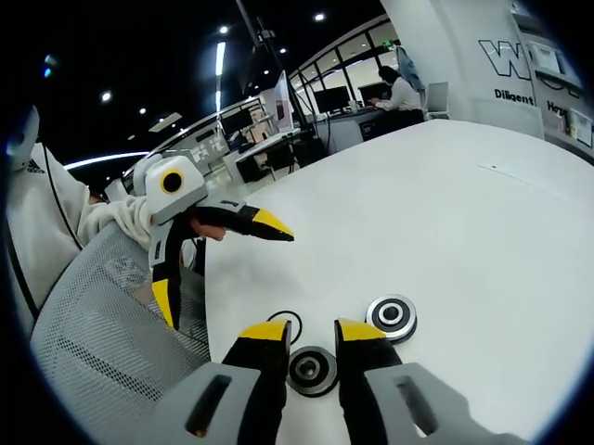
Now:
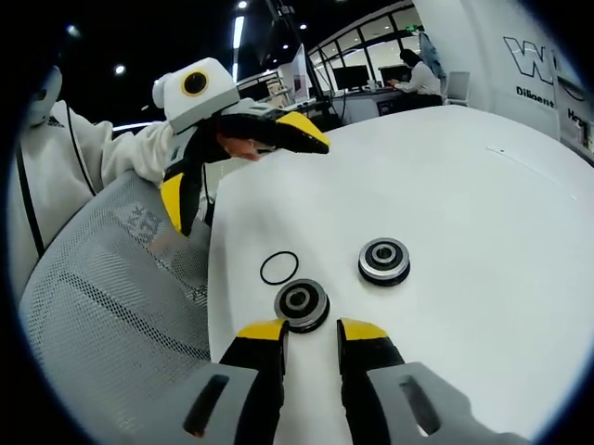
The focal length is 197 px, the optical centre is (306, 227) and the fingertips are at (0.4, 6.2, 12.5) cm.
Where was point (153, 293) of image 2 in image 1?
[151, 354]
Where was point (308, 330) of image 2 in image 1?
[319, 395]
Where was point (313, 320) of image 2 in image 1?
[325, 388]
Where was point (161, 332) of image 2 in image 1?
[162, 391]
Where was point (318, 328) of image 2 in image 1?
[330, 391]
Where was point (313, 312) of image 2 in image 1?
[324, 381]
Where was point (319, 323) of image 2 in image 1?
[331, 387]
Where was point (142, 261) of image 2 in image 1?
[136, 319]
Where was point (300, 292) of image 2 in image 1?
[309, 361]
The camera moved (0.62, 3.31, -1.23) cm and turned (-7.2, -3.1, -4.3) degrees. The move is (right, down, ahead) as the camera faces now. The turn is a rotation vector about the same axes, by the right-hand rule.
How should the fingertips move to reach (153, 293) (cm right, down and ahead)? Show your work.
In image 1: (151, 354)
Lens distortion: too large to triangulate
Depth by eye ≈ 16.3 cm
Right of the camera ≈ -17.1 cm
Down from the camera ≈ 7.4 cm
Offset = (right, down, depth) - fingertips = (-17.1, 7.4, 16.3) - (0.4, 6.2, 12.5) = (-17.5, 1.2, 3.8) cm
Between the fingers? no
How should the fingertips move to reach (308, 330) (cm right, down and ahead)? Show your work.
In image 1: (319, 395)
Lens distortion: too large to triangulate
Depth by eye ≈ 13.2 cm
Right of the camera ≈ 0.2 cm
Down from the camera ≈ 7.6 cm
Offset = (right, down, depth) - fingertips = (0.2, 7.6, 13.2) - (0.4, 6.2, 12.5) = (-0.2, 1.4, 0.7) cm
Between the fingers? maybe
